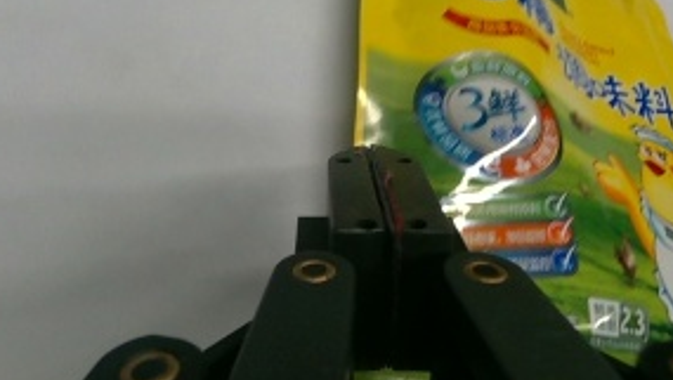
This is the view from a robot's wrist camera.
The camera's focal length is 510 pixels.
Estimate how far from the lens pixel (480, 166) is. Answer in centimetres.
13.1 cm.
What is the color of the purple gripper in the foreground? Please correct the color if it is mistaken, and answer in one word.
Black
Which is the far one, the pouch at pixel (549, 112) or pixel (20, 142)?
The pouch at pixel (549, 112).
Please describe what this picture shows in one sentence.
A black robotic gripper with closed jaws is positioned over a glossy yellow and green packet with Chinese lettering, which lies on a plain pale surface.
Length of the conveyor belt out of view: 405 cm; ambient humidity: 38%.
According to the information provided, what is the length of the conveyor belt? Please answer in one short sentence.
The conveyor belt is 405 cm long.
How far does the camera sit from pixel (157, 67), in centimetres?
12.8 cm.
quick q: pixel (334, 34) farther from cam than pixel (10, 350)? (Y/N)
Y.
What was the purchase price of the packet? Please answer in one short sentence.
The purchase price cannot be determined from the photo.
